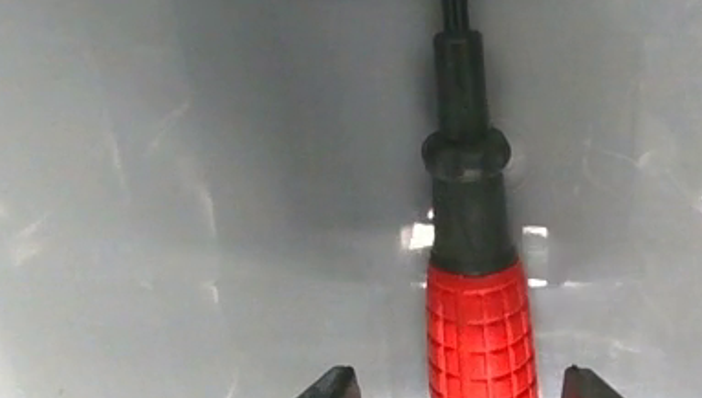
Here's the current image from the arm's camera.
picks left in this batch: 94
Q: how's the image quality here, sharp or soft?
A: It's a bit soft and grainy, with bright glare spots on the grey surface.
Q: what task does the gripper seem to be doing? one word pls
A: Grasping
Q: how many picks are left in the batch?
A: 94 picks left
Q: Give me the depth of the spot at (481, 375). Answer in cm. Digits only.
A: 15.4
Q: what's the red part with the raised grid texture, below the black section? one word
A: Handle
